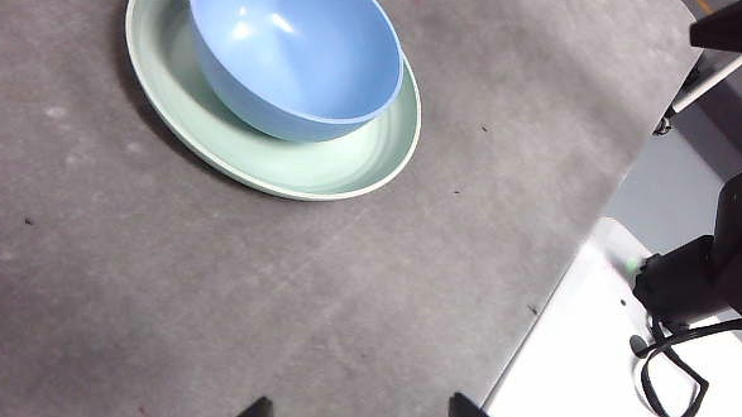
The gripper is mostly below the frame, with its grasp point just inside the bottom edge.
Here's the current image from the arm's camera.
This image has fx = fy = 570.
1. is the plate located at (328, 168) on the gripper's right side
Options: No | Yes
No
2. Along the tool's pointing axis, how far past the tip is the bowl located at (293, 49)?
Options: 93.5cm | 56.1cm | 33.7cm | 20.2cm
33.7cm
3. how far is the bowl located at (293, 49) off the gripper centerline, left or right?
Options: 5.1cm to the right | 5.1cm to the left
5.1cm to the left
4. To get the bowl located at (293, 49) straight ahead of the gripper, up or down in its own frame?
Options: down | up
up
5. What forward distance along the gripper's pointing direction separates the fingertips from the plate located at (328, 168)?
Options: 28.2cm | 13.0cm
28.2cm
